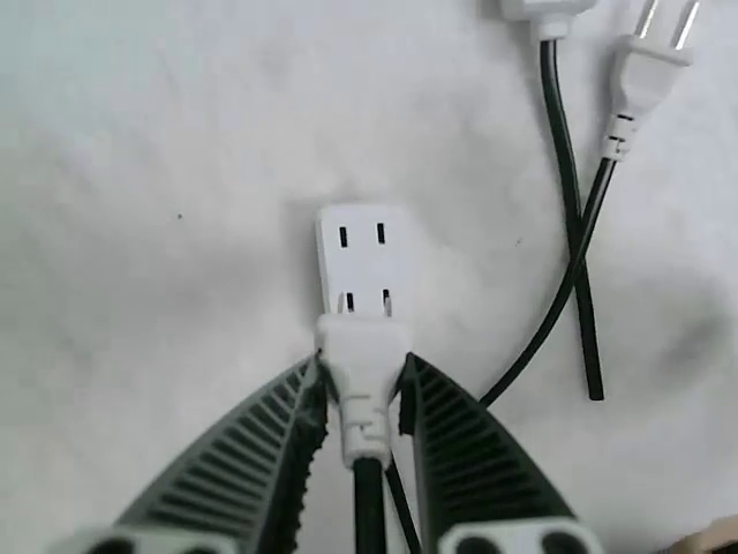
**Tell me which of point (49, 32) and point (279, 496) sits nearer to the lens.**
point (279, 496)

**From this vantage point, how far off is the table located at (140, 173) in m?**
0.17

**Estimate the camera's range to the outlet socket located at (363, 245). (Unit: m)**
0.17

